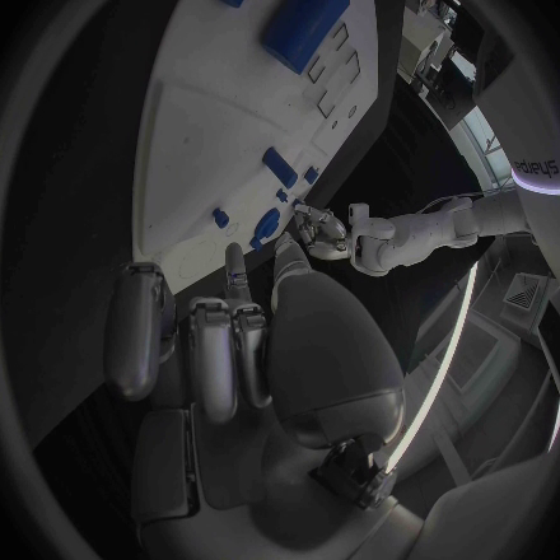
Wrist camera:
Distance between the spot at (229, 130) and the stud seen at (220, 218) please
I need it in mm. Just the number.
69
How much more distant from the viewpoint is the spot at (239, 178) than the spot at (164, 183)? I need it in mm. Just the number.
63
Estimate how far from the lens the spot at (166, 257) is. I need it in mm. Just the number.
161
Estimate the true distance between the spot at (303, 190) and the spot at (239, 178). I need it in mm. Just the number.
246
